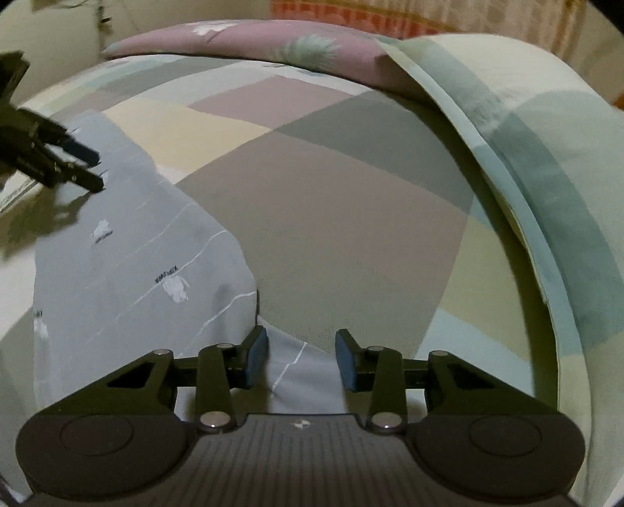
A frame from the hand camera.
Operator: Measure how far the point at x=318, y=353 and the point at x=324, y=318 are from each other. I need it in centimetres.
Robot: 3.6cm.
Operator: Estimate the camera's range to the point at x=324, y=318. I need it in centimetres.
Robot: 19.1cm.
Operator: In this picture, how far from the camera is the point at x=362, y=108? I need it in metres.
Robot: 0.425m.
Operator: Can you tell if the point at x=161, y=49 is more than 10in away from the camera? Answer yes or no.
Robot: Yes.
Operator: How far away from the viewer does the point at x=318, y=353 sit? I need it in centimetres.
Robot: 15.8cm.
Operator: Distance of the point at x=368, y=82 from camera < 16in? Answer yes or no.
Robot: No.
